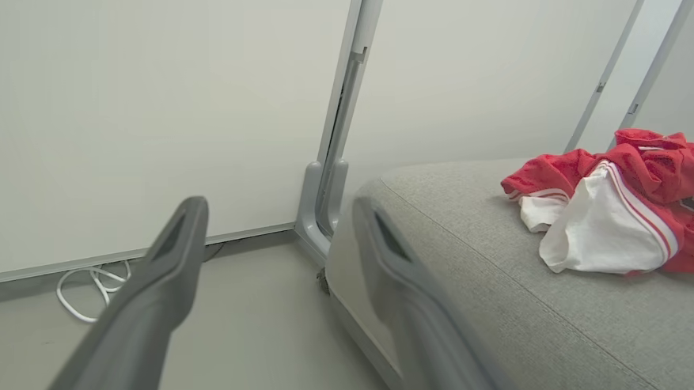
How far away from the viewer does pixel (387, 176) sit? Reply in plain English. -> I'd estimate 25.7 inches.
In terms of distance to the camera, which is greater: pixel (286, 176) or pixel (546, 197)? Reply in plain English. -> Pixel (286, 176), it's more distant.
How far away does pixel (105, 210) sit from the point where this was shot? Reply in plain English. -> It's about 25.1 inches away.
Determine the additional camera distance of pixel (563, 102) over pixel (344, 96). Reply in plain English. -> 21.5 inches behind.
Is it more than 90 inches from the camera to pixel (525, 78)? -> No
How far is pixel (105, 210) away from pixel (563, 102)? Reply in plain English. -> 56.2 inches or so.
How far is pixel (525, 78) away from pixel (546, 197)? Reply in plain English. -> My estimate is 31.2 inches.
